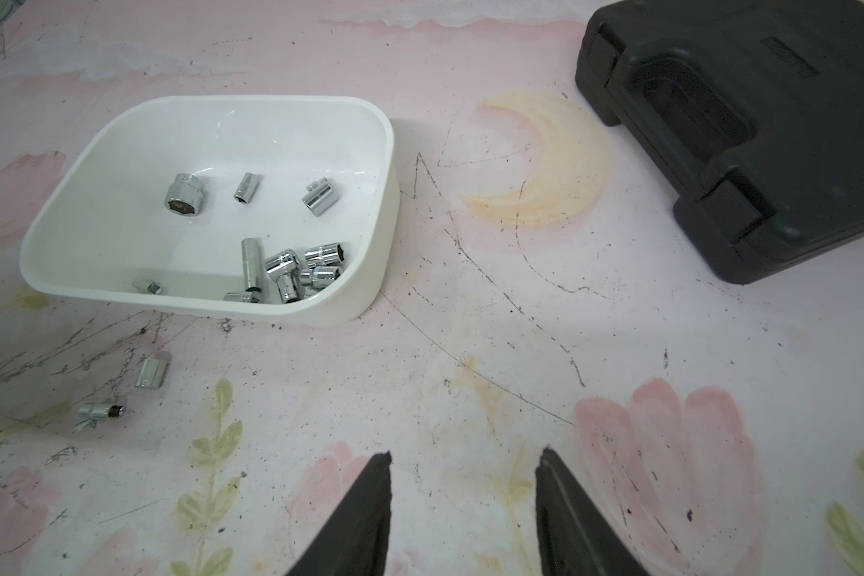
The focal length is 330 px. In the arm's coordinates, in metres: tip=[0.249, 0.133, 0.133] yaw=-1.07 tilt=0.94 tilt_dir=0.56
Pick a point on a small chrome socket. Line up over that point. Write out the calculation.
Small chrome socket: at (185, 192)
Spot straight below the gripper: (474, 468)
Gap right in the picture ≈ -0.254 m
Gap up in the picture ≈ 0.199 m
Picture right, in the arm's axes = (cos(yaw), sin(yaw)) = (cos(-1.07), sin(-1.07)) = (0.480, -0.877)
Picture up, in the arm's axes = (-sin(yaw), cos(yaw)) = (0.877, 0.480)
Move = gap right × picture right + gap up × picture up = -0.254 × (0.480, -0.877) + 0.199 × (0.877, 0.480) = (0.053, 0.318) m
New position = tip + move = (0.249, 0.133) + (0.053, 0.318) = (0.302, 0.451) m
Length of the move = √(0.053² + 0.318²) = 0.322 m
Already lined up (within 0.02 m)? 0.322 ≥ 0.02, so no
